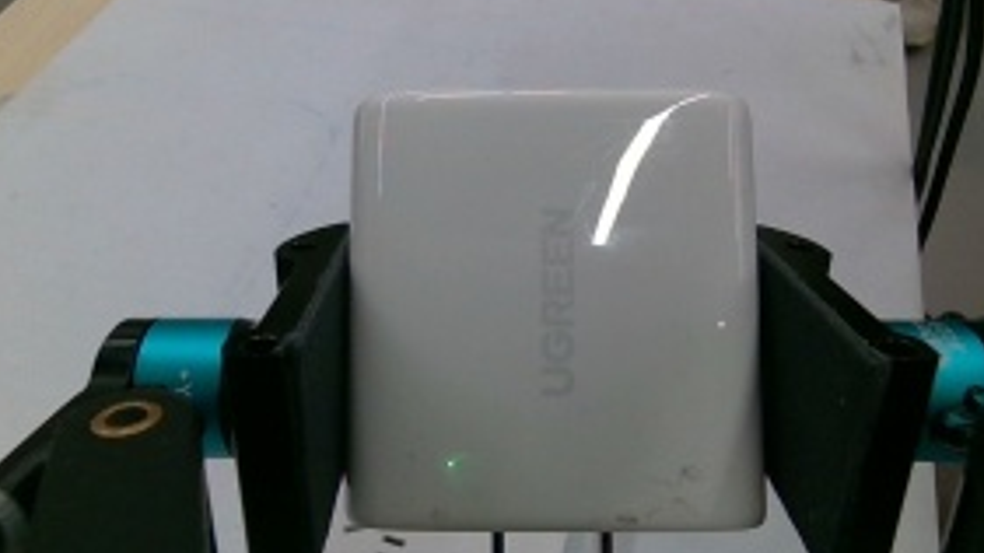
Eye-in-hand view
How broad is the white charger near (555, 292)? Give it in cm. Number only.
4.4
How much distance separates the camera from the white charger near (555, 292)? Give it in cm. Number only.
8.2
